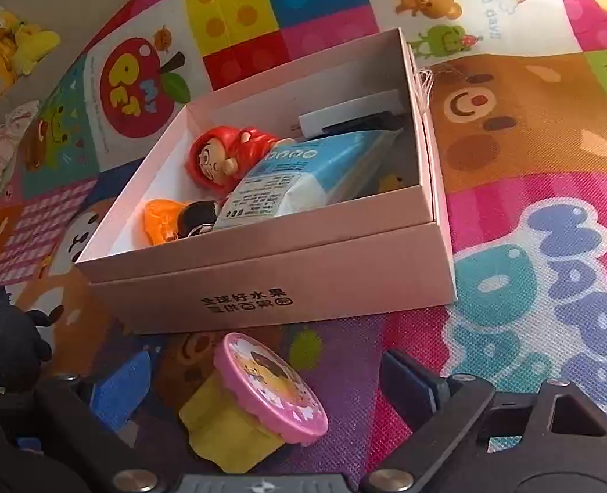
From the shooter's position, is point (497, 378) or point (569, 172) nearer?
point (497, 378)

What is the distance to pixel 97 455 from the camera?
58 mm

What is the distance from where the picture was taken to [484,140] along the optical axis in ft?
0.861

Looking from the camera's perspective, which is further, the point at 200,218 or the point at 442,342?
the point at 200,218

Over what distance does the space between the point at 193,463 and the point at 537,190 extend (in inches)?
8.99

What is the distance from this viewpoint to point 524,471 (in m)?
0.054

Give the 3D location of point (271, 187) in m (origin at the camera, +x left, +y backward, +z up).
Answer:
(0.017, -0.236, 0.032)

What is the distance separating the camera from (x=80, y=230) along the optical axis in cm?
44.5

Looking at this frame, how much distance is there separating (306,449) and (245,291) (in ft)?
0.265

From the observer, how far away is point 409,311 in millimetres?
202

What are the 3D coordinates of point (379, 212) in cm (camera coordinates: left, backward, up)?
(-2.9, -16.4, 1.3)

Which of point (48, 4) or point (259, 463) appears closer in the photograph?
point (259, 463)

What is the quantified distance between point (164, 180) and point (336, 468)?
24.0 centimetres

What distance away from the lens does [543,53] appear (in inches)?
13.58

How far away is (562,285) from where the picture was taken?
0.170 m

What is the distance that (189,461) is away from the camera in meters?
0.186

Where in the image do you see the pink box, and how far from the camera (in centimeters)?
(287, 288), 20.2 centimeters

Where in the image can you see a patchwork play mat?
[519, 219]

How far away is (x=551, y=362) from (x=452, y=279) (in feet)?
0.189
